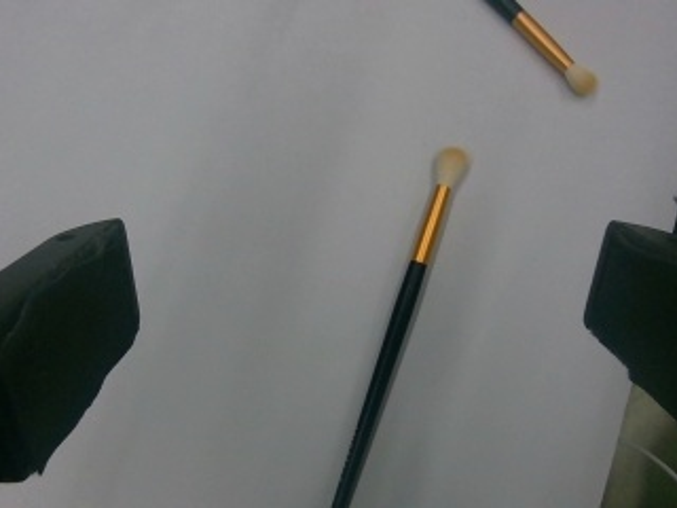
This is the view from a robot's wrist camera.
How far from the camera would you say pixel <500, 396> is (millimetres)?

190 mm

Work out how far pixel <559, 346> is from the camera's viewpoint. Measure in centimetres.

19.1 cm

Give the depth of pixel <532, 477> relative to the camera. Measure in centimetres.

18.3 cm

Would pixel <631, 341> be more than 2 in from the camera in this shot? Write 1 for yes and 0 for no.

1

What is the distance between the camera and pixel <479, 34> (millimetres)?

219 mm

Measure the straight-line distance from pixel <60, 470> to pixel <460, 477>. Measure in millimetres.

173 mm

